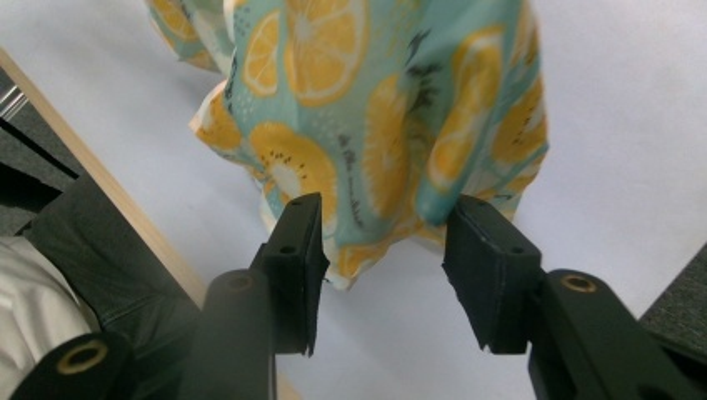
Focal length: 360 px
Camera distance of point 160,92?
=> About 14.3 in.
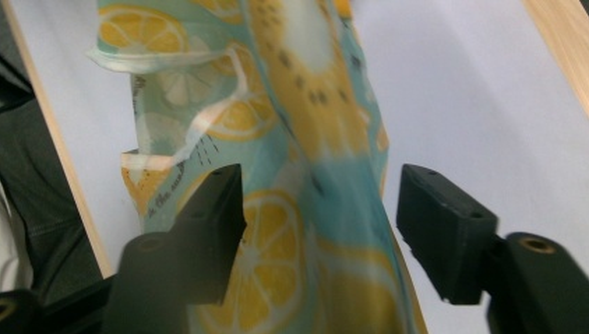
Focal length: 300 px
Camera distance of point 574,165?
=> About 11.7 in.
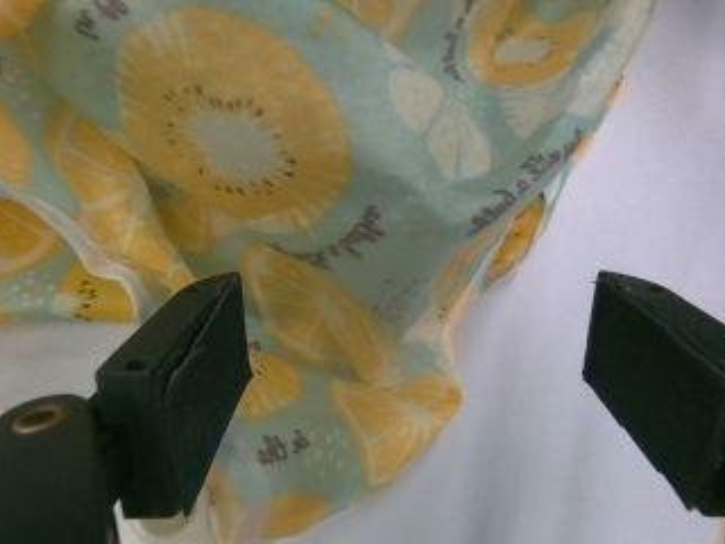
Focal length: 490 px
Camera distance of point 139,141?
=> About 4.3 in.
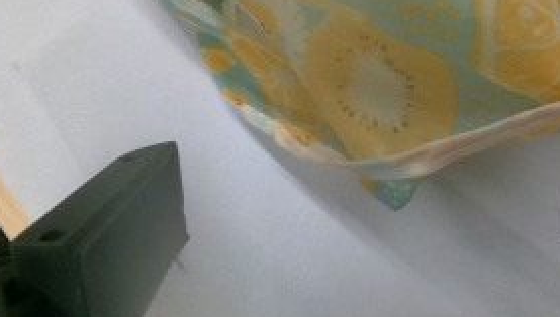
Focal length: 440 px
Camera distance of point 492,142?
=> About 3.5 in.
